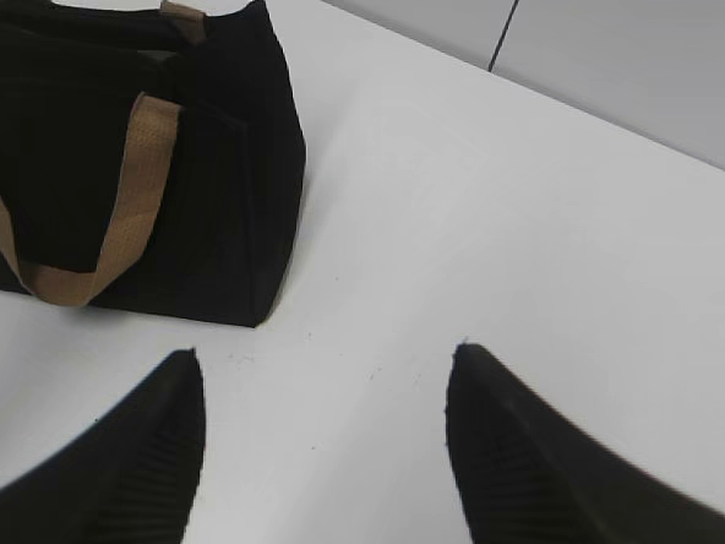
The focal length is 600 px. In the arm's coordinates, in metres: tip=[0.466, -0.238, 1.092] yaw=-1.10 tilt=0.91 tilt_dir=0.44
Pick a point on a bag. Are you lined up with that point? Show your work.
Bag: at (224, 161)
Going straight down, the gripper lands at: (305, 530)
Offset right in the image ≈ -0.050 m
Offset up in the image ≈ 0.185 m
Image right, in the arm's axes = (cos(yaw), sin(yaw)) = (cos(-1.10), sin(-1.10)) = (0.454, -0.891)
Image up, in the arm's axes = (-sin(yaw), cos(yaw)) = (0.891, 0.454)
Move = offset right * image right + offset up * image up = -0.050 * (0.454, -0.891) + 0.185 * (0.891, 0.454) = (0.142, 0.129) m
Target = tip + move = (0.466, -0.238) + (0.142, 0.129) = (0.608, -0.109) m
Length of the move = sqrt(0.142^2 + 0.129^2) = 0.192 m
Lined up (within 0.02 m)? 0.192 >= 0.02, so no
